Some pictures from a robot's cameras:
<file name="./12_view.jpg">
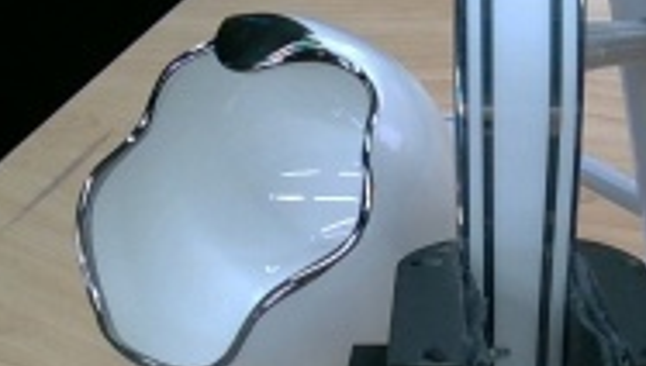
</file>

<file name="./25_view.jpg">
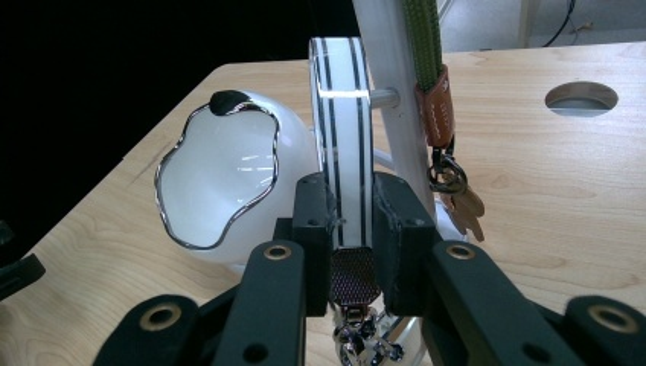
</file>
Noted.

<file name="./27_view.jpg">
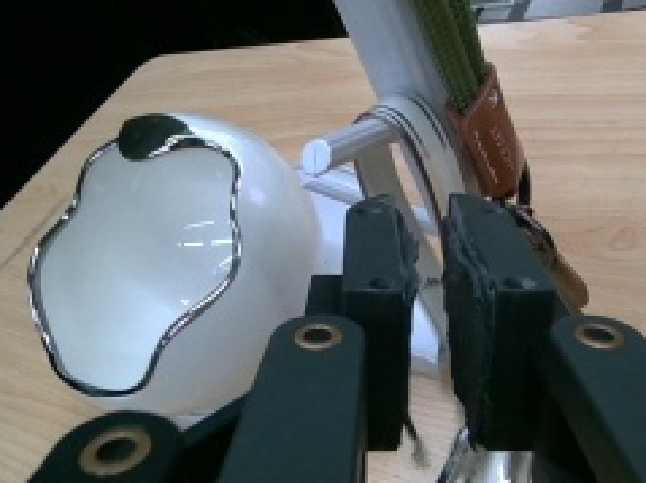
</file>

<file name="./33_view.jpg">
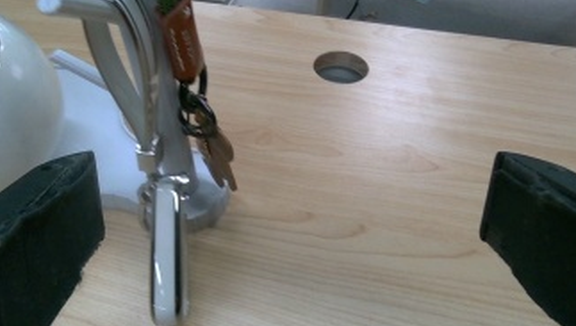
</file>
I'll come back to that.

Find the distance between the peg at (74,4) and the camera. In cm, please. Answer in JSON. {"value_cm": 10.8}
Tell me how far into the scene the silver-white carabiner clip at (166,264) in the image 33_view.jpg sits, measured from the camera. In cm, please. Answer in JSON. {"value_cm": 17.9}
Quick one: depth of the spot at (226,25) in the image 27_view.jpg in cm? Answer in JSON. {"value_cm": 146.6}
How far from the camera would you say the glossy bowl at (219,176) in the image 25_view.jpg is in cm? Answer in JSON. {"value_cm": 30.4}
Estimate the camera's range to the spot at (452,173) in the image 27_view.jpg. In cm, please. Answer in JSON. {"value_cm": 15.5}
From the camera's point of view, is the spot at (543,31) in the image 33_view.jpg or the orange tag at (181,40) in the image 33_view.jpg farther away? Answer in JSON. {"value": "spot at (543,31) in the image 33_view.jpg"}
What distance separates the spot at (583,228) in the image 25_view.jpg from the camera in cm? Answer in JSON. {"value_cm": 21.3}
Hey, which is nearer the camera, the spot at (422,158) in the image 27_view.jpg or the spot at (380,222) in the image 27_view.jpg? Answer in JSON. {"value": "spot at (380,222) in the image 27_view.jpg"}
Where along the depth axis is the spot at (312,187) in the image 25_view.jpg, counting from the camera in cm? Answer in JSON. {"value_cm": 9.6}
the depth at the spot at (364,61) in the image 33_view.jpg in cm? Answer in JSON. {"value_cm": 35.8}
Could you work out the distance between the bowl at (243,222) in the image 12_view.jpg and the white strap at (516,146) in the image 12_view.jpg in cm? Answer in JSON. {"value_cm": 22.7}
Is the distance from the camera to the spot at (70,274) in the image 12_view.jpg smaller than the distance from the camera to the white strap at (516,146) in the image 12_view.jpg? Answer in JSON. {"value": false}
